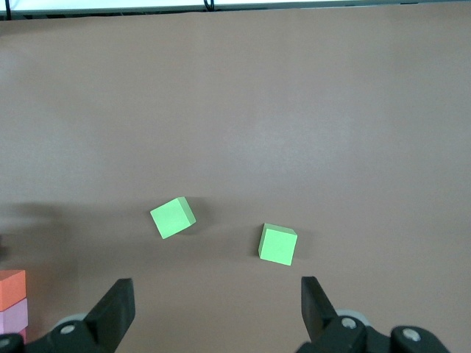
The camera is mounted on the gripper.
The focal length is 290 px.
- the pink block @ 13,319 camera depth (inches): 22.7
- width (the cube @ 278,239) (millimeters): 67
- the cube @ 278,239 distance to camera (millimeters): 542
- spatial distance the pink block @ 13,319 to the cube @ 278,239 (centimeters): 56.3
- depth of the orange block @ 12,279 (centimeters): 57.5
